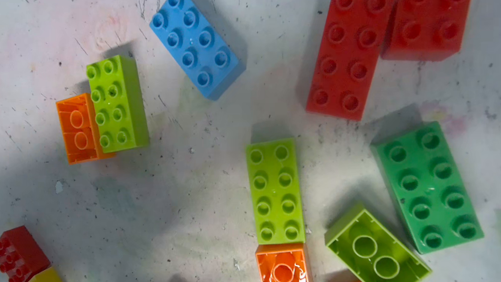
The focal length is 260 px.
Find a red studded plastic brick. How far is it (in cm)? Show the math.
Location: (356, 23)
Edge pixels: (321, 44), (377, 58)
Span in pixels = √((377 - 321)² + (58 - 44)²) = 58 px
Actual span ≈ 3.1 cm
Depth = focal length × actual span / span in pixels = 260 × 3.1 / 58 = 13.9 cm
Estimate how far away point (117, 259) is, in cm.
24.2
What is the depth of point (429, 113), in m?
0.149
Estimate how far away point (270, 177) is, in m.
0.165
